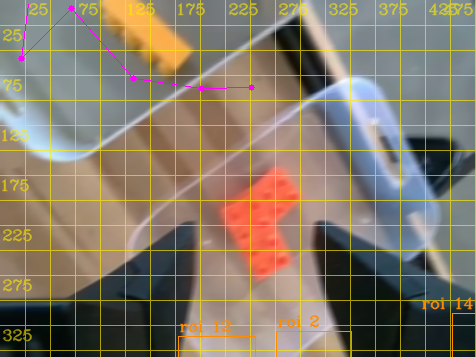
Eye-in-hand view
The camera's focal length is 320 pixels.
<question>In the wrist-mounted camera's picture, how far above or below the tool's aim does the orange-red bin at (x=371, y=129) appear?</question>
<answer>up by 0.7 cm</answer>
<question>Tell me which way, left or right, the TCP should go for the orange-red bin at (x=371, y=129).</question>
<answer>right</answer>
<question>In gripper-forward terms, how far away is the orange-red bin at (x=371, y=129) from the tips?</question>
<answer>roughly 14.1 cm</answer>
